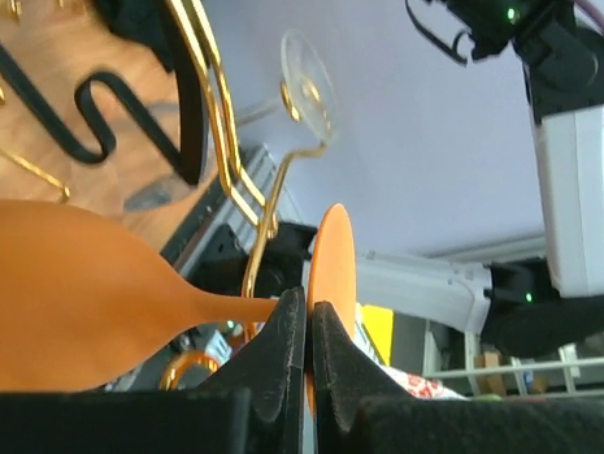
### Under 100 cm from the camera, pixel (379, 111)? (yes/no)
Yes

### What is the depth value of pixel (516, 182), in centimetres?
Approximately 77.8 cm

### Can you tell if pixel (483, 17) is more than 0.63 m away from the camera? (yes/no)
No

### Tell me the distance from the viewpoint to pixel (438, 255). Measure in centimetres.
Approximately 89.1 cm

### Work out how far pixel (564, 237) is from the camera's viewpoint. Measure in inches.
Approximately 17.6 in

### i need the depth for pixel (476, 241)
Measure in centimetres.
Approximately 85.4 cm

